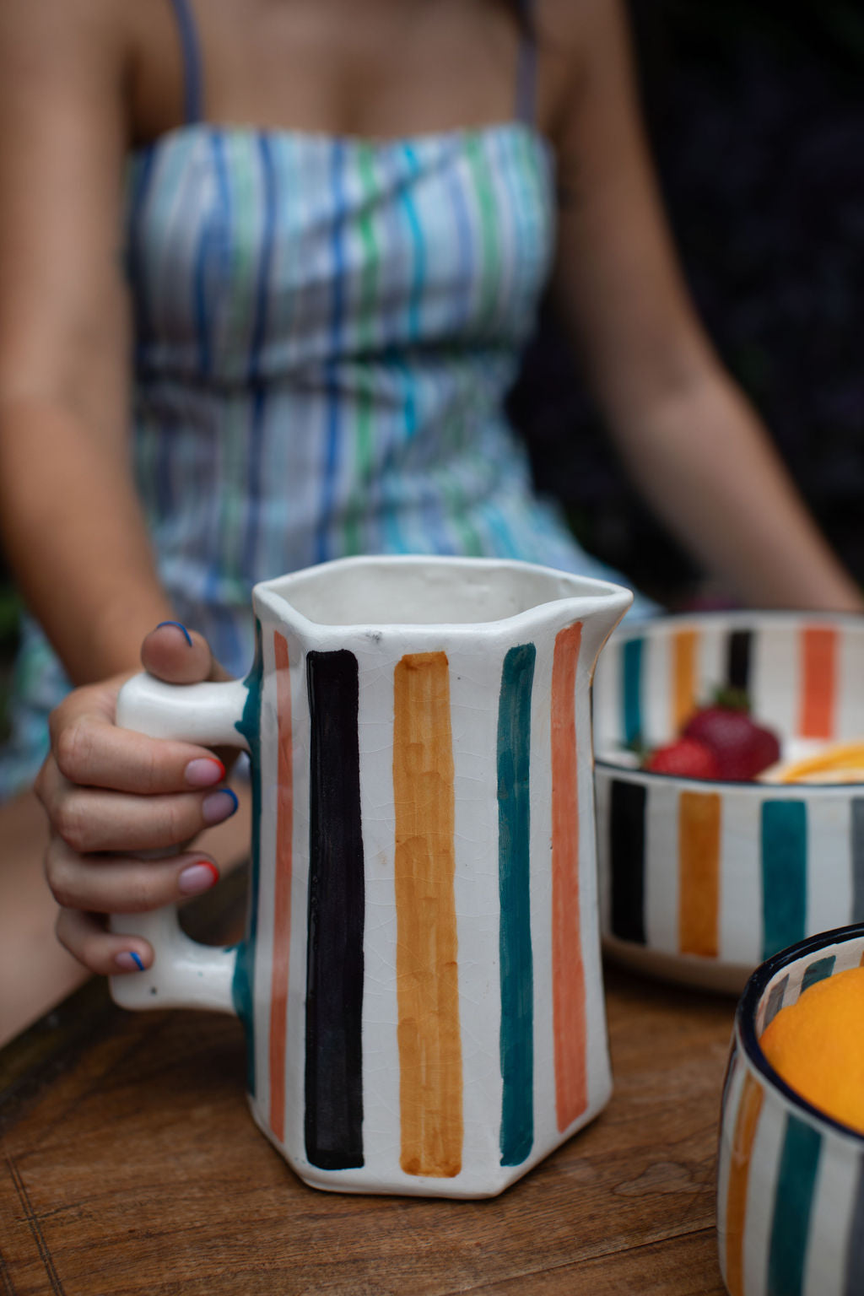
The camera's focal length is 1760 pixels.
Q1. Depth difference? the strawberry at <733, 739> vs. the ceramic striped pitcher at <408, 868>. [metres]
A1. ~0.192 meters

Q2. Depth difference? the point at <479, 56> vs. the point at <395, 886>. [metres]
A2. ~0.468 meters

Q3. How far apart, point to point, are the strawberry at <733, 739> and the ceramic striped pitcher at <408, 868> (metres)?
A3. ~0.231 meters

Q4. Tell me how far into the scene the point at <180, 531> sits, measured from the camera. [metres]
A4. ~0.957 meters

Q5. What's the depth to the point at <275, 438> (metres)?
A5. ~0.932 meters

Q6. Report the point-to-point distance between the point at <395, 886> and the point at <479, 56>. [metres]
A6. ~0.611 meters

